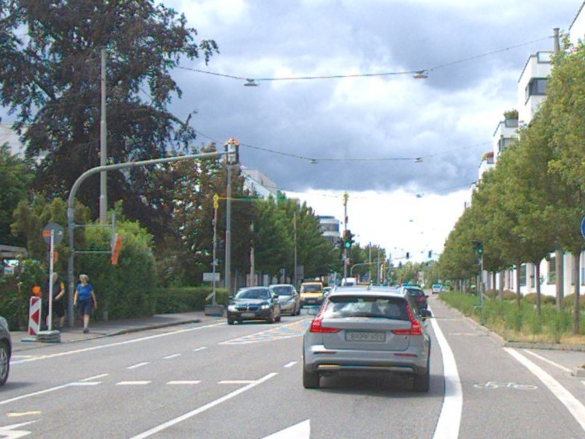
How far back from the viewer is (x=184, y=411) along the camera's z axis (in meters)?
14.8

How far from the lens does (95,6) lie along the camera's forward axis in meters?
68.3

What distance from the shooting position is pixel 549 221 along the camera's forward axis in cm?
3193

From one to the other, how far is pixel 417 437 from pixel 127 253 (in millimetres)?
39322

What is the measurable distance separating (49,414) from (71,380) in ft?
18.4

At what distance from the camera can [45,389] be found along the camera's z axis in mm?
18784

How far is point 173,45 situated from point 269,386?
52.6 metres

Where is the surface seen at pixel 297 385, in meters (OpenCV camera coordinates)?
(0.07, 2.34, 18.49)

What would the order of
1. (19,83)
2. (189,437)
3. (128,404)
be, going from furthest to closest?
(19,83) > (128,404) > (189,437)

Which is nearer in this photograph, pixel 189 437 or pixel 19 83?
pixel 189 437

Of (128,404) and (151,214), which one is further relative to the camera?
(151,214)

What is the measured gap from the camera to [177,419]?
13759 millimetres

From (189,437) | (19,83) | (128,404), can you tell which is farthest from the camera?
(19,83)

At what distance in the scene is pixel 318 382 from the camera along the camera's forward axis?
1778 centimetres

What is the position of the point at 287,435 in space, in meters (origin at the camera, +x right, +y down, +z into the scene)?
(-0.04, 2.02, 12.25)

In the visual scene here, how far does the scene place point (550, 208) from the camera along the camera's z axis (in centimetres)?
3142

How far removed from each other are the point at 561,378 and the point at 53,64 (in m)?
53.5

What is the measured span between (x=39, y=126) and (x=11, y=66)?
401 cm

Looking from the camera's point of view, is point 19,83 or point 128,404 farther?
point 19,83

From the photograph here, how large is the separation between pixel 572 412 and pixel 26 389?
8.27 metres

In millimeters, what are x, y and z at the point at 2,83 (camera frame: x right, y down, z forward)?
(-15338, -6860, 68150)

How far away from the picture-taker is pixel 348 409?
1484cm

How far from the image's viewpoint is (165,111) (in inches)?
2733
